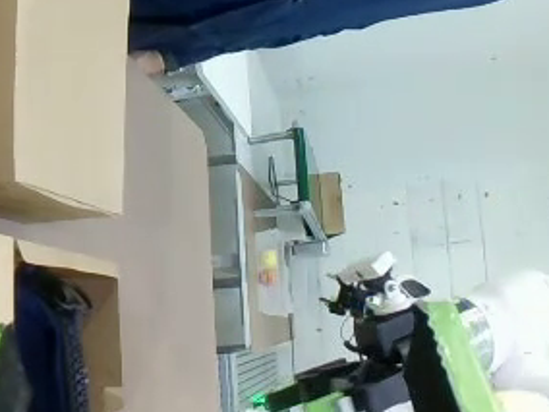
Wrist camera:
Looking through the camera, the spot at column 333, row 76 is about 3831 mm away.
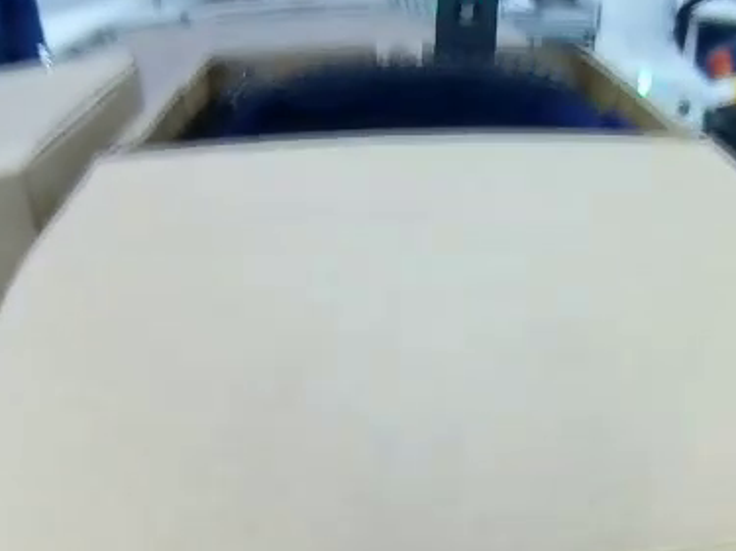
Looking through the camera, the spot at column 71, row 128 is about 305 mm away.
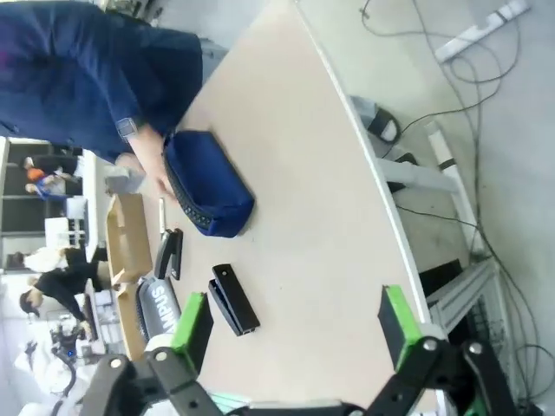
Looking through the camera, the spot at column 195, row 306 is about 136 mm away.
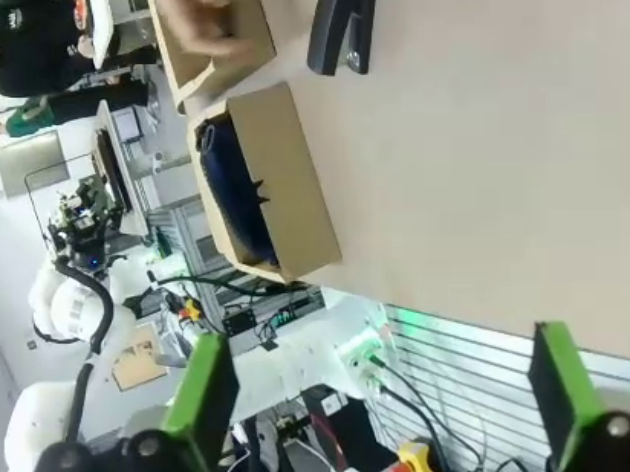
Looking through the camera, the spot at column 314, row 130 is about 657 mm away.
